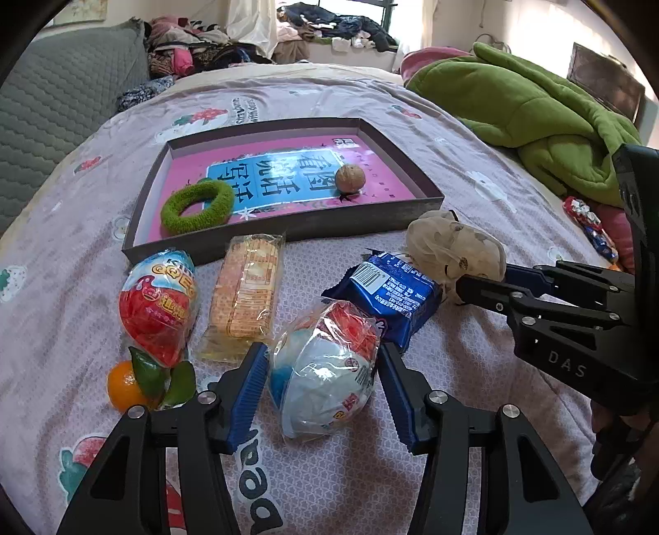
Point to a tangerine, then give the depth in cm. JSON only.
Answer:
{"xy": [124, 387], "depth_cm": 10.3}

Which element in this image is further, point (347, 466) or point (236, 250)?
point (236, 250)

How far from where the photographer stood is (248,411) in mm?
84

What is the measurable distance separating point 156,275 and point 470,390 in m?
0.21

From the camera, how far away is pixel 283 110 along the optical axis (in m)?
0.42

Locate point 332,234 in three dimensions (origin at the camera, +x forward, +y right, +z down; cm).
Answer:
(21.8, 0.6, -4.1)

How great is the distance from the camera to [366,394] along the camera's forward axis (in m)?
0.10

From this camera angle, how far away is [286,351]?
10.5 cm

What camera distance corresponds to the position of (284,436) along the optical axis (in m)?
0.11

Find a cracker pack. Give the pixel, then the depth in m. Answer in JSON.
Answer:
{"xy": [245, 296], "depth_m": 0.147}

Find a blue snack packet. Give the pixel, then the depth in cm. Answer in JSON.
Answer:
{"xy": [387, 292], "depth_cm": 15.3}

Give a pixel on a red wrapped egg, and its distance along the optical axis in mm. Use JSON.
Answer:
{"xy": [159, 305], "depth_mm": 119}

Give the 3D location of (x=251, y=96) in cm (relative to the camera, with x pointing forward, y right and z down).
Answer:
(47.3, -17.9, -44.9)

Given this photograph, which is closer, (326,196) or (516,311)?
(516,311)

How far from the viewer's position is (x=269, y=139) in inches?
12.74

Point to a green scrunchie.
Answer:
(198,206)

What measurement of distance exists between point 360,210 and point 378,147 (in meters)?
0.18

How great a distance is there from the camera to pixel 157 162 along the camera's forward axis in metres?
0.24

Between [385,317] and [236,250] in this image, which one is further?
[236,250]

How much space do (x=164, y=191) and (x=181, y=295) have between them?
0.648ft

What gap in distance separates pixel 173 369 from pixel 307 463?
9.6cm

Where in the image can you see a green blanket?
[536, 103]

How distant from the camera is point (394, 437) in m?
0.12
